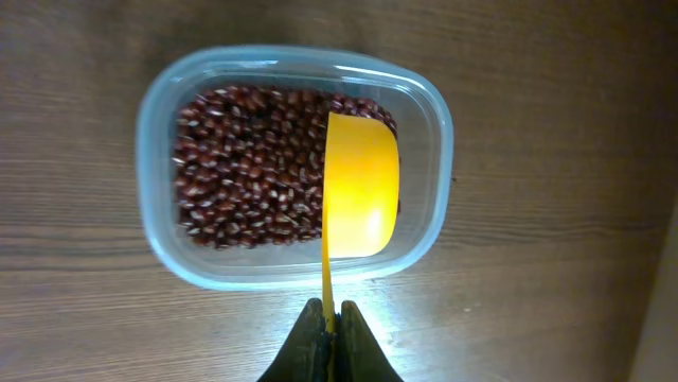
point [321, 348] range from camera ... 7.2 centimetres.
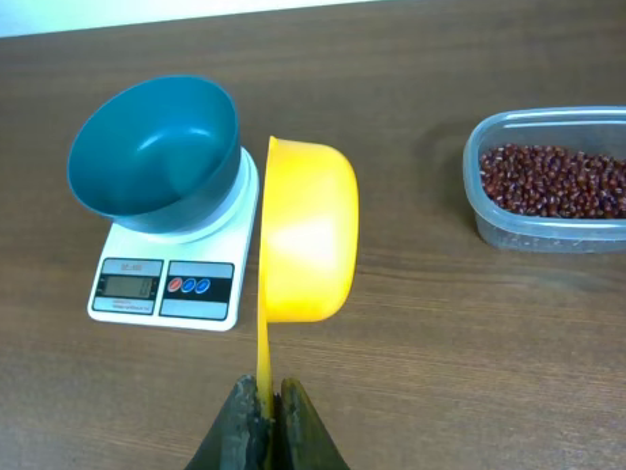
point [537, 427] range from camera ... 34.0 centimetres.
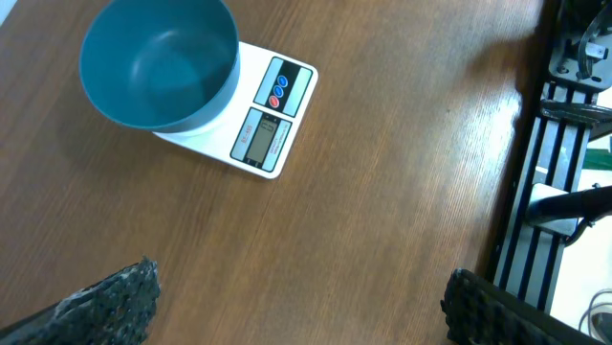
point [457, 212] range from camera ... 36.0 centimetres.
